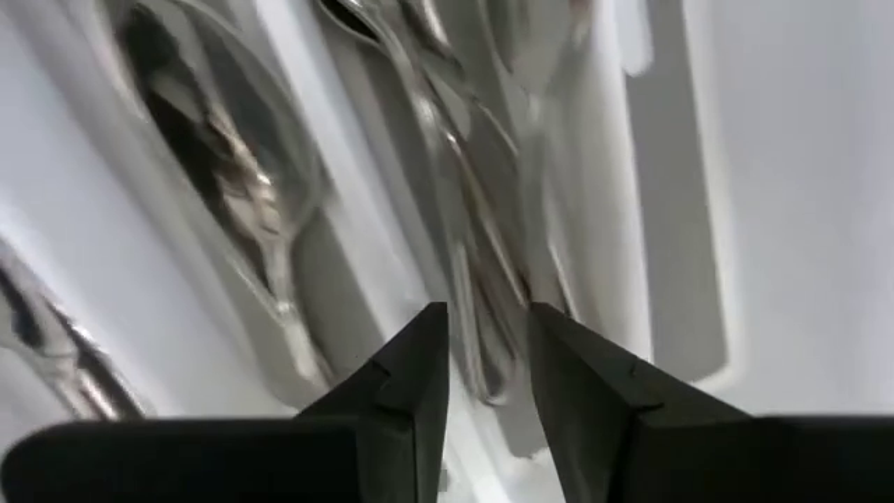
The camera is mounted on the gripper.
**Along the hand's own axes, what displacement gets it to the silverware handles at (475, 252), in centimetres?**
left: 0.2 cm, up: 1.0 cm, forward: 2.5 cm

